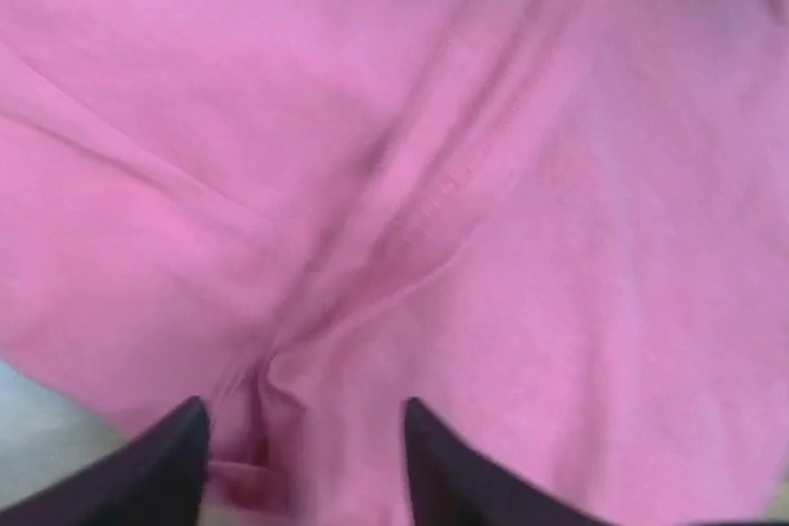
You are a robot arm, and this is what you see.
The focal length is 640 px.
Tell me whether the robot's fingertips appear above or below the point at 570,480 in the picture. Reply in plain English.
The robot's fingertips appear above the point at 570,480 in the picture.
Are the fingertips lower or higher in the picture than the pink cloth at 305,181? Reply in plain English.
The fingertips are lower in the picture.
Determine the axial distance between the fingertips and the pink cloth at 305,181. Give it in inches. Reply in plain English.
Ignoring sideways offset, the pink cloth at 305,181 is ahead of the fingertips along the approach axis by 3.5 inches.
